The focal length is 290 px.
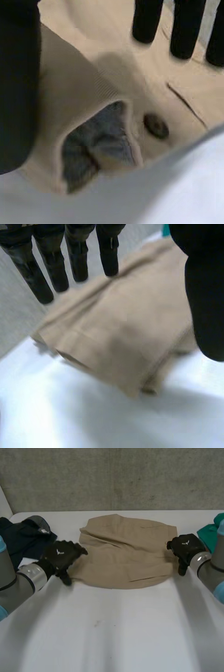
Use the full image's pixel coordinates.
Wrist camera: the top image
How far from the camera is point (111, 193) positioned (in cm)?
17.3

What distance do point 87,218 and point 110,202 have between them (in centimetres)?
2.0

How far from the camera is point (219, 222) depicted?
205 millimetres

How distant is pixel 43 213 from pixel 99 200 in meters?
0.034

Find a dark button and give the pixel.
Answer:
(155,125)

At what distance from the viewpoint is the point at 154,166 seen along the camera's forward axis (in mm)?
212

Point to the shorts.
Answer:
(94,83)

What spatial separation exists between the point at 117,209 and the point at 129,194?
16 millimetres

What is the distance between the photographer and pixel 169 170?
217 mm

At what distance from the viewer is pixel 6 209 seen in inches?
5.36

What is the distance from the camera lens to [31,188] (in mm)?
150

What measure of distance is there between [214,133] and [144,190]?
15.2cm

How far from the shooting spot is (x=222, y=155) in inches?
10.97

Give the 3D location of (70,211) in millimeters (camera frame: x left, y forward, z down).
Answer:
(22, 151, 52)

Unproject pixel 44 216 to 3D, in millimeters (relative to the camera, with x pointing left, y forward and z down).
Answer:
(33, 142, 51)

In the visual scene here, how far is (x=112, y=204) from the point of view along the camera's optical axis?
167 mm
